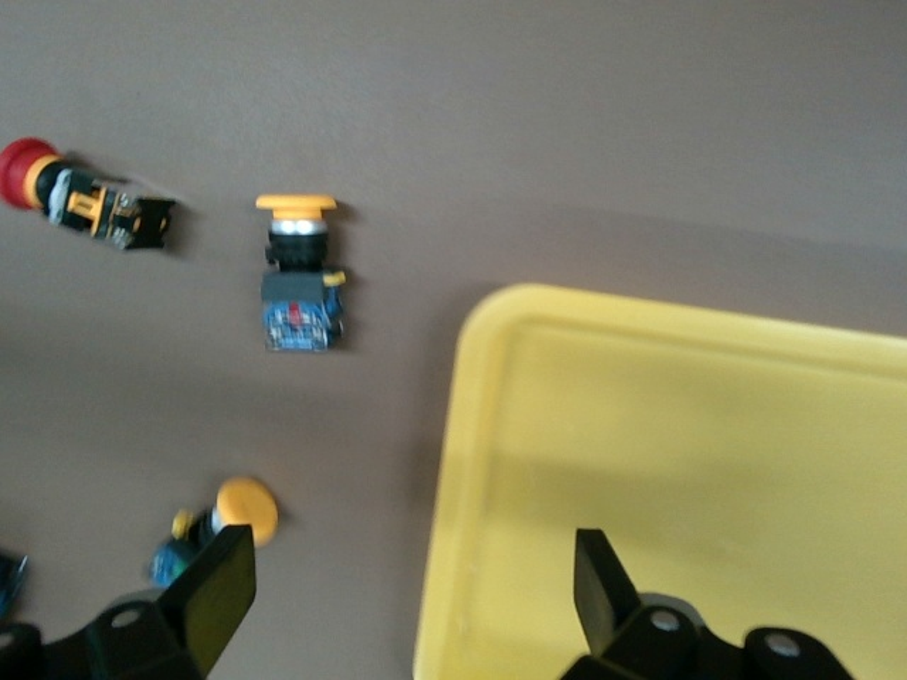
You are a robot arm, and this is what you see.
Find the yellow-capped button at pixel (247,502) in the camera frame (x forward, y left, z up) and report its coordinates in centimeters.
(31.2, 12.0, -9.2)
